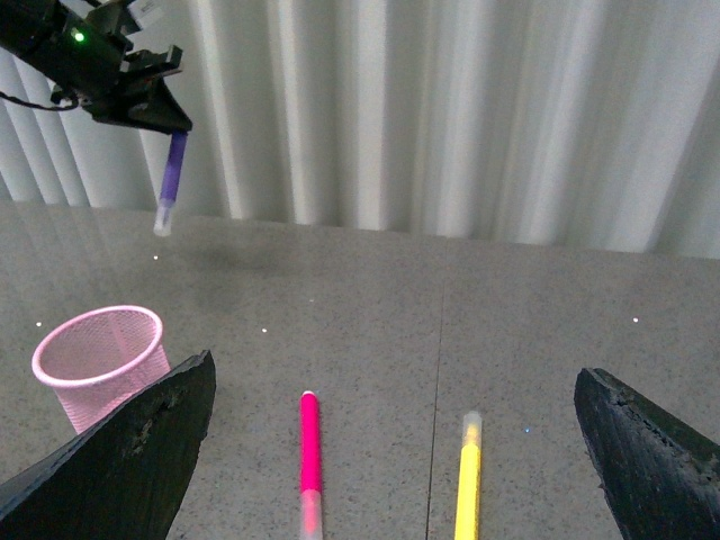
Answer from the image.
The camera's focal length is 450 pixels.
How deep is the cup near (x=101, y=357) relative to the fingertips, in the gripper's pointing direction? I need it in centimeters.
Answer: 20.4 cm
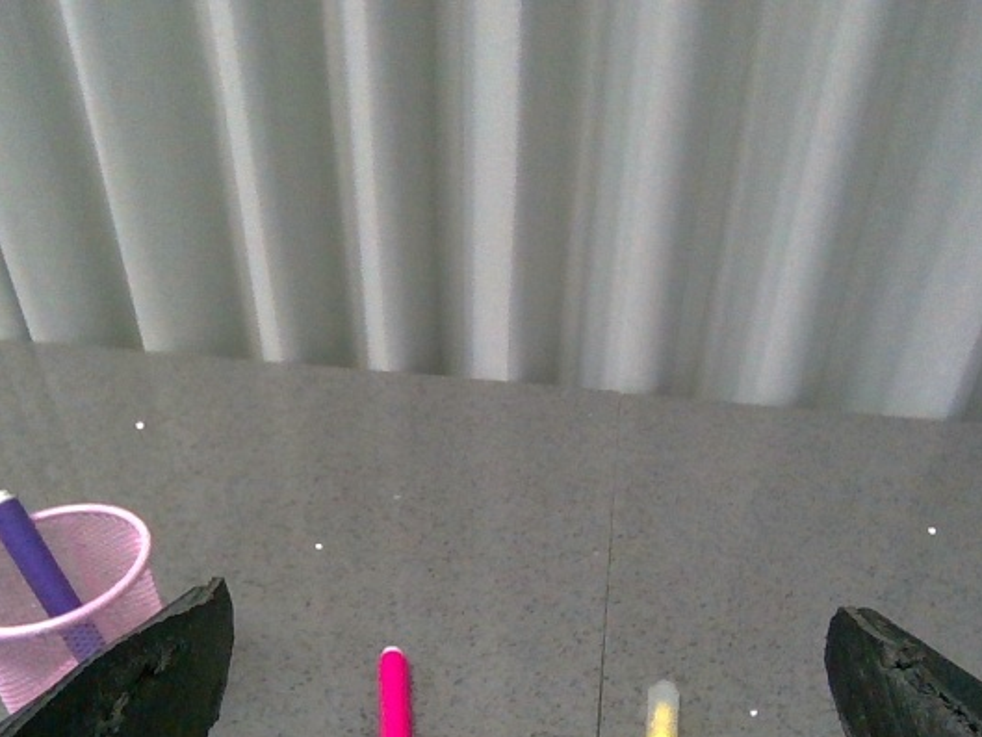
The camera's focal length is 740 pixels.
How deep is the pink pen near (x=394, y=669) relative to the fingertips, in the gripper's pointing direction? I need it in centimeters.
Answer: 19.7 cm
